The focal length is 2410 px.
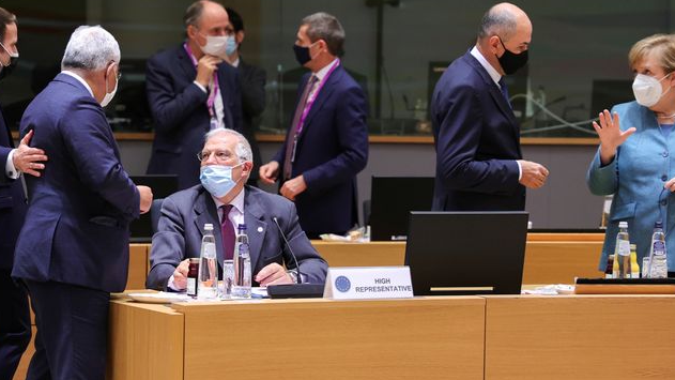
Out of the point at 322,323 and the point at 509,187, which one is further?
the point at 509,187

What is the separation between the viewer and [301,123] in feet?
38.5

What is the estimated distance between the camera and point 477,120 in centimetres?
877

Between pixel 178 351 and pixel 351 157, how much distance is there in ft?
17.0

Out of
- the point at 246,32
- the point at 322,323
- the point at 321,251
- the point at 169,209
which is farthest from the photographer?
the point at 246,32

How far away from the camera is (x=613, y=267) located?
8.25m

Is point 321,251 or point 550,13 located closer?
point 321,251

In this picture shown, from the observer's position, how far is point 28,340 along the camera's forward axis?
8.86 metres

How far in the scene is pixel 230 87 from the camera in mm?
12857

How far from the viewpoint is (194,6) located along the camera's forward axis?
1257 centimetres

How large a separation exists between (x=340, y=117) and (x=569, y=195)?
372 cm

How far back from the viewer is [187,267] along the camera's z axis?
7.50m

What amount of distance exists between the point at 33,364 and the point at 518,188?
2262 mm

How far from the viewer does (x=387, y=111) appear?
1473cm

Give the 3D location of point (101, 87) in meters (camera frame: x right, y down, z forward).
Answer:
(-0.75, -0.33, 7.62)

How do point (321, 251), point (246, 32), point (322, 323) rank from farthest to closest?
1. point (246, 32)
2. point (321, 251)
3. point (322, 323)

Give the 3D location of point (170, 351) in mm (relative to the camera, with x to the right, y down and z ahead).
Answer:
(-442, 428, 6368)

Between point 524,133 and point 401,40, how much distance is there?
97 centimetres

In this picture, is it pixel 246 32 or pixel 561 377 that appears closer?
pixel 561 377

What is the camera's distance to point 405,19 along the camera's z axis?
14746mm

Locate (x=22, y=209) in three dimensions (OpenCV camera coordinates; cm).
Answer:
(-118, 7, 899)

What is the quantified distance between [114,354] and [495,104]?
2.20 meters

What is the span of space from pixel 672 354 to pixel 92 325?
1.73 meters
